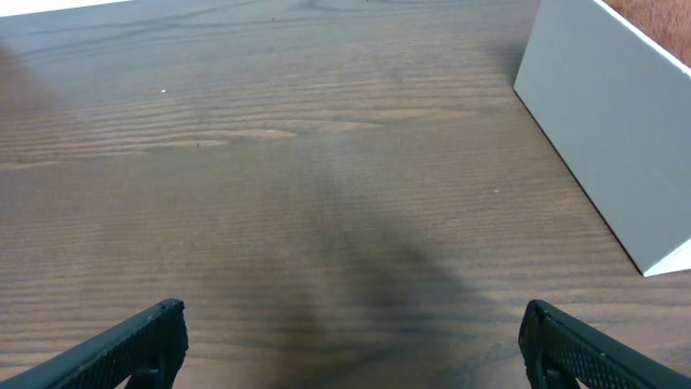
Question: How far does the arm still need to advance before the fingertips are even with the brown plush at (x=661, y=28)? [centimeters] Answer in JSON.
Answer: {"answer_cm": 15.3}

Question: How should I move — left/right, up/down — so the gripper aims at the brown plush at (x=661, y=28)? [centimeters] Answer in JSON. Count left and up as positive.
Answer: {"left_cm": -18.2, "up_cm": 7.0}

